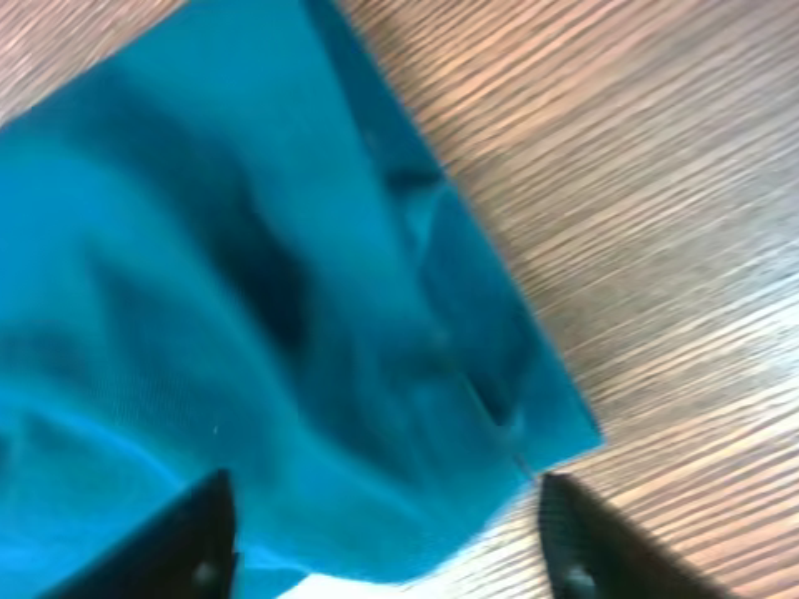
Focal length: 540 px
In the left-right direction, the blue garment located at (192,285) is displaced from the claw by 5.7cm left.
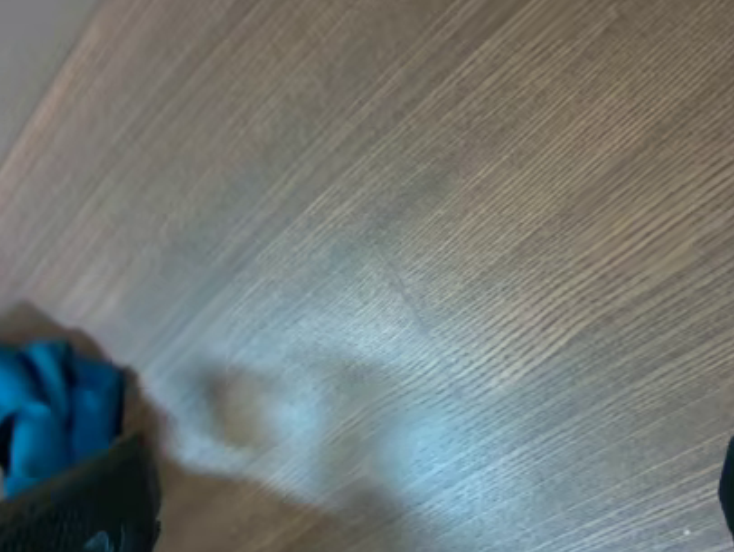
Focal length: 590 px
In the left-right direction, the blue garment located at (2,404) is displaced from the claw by 30.9cm left.
